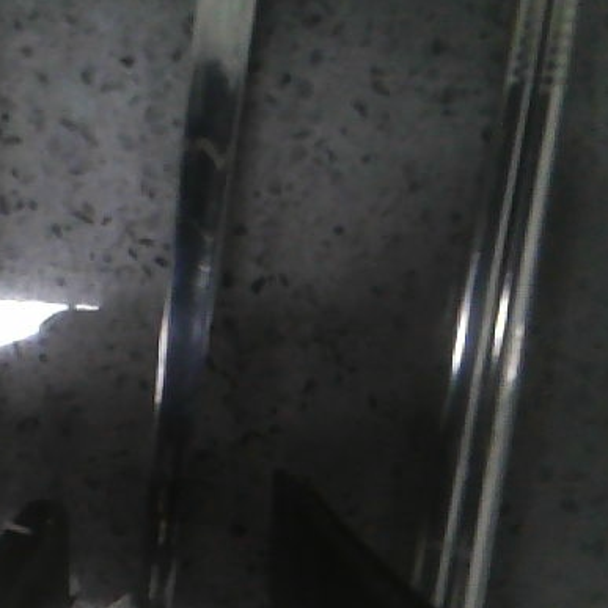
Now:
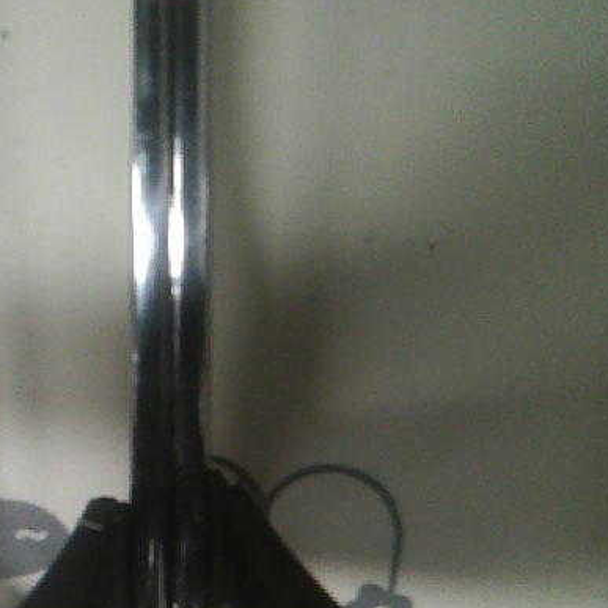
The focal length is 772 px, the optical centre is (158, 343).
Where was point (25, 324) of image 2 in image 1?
out of view
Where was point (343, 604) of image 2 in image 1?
out of view
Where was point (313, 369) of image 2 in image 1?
out of view
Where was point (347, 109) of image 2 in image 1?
out of view
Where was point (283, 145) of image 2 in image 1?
out of view
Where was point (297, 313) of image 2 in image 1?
out of view
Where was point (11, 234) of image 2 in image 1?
out of view
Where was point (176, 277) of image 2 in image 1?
out of view
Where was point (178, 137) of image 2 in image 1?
out of view
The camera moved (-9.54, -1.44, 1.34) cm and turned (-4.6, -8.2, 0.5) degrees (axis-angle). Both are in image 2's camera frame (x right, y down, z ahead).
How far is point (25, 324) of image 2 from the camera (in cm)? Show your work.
Same point in image 1: out of view, so can't triangulate
Estimated depth ≈ 12.9 cm
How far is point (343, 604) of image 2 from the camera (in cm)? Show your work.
Same point in image 1: out of view, so can't triangulate
Estimated depth ≈ 13.5 cm
